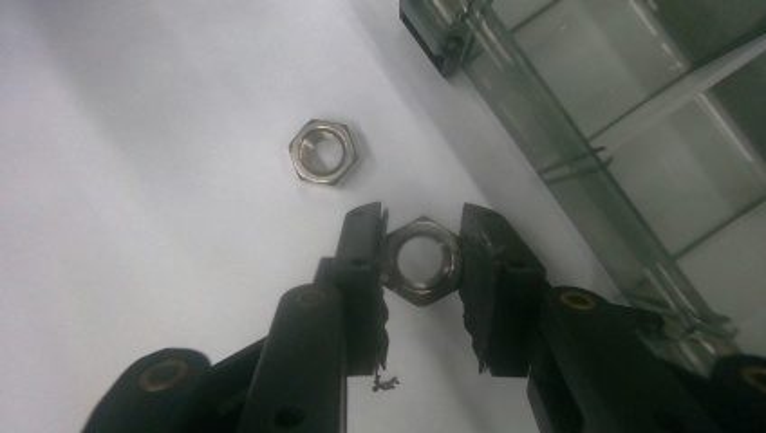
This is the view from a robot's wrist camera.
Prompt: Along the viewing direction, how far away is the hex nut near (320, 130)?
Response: It's about 12.7 cm away.

